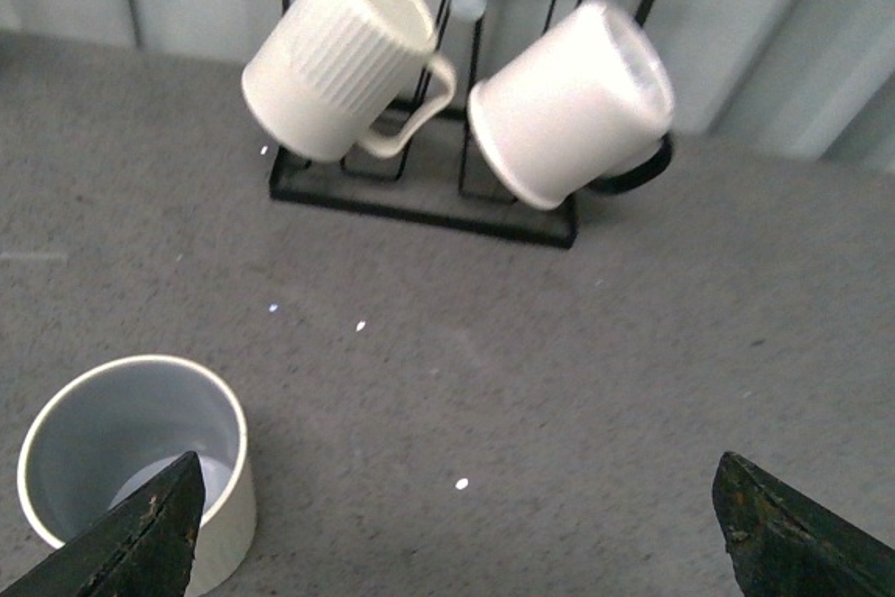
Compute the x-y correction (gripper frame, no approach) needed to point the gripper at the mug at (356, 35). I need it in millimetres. 31 mm left, 41 mm up.
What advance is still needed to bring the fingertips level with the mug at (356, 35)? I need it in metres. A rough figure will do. 0.29 m.
